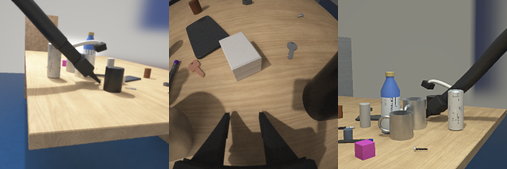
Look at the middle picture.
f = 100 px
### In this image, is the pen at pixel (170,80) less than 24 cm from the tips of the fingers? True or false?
True.

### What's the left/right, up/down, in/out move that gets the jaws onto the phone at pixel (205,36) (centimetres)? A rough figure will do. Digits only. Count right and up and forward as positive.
-8, 9, 12

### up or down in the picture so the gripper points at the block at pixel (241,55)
up

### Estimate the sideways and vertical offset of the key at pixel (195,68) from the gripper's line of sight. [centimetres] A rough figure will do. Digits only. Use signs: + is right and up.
-8, 4

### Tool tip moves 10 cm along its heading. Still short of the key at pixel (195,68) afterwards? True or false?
False.

